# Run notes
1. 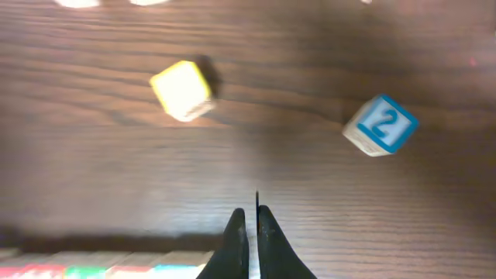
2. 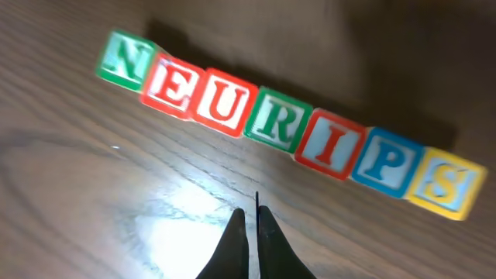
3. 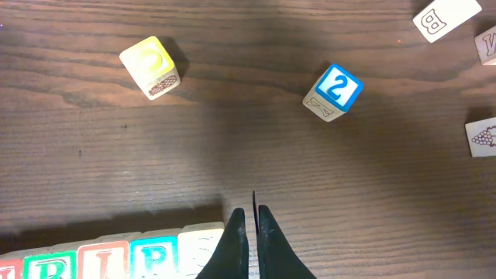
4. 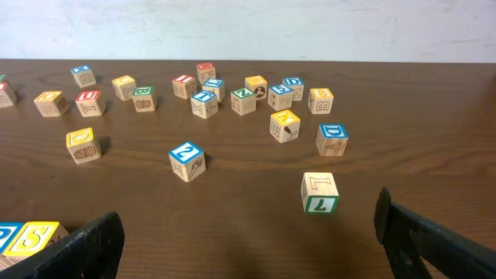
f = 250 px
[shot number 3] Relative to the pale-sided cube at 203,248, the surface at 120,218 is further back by 1.0 inches.
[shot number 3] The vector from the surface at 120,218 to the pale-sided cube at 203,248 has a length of 2.8 inches.
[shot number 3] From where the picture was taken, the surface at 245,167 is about 7.9 inches away.
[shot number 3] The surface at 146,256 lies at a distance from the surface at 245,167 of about 3.6 inches.
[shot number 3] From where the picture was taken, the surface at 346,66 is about 9.0 inches away.
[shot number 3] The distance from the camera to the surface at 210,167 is 7.8 inches.
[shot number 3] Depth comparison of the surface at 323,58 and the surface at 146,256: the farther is the surface at 323,58.
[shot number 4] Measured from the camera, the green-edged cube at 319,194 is 9.5 inches away.
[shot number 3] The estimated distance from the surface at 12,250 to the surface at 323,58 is 11.1 inches.
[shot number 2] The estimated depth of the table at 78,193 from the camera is 7.0 inches.
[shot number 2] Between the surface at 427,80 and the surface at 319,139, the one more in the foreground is the surface at 319,139.
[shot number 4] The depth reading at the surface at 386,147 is 13.4 inches.
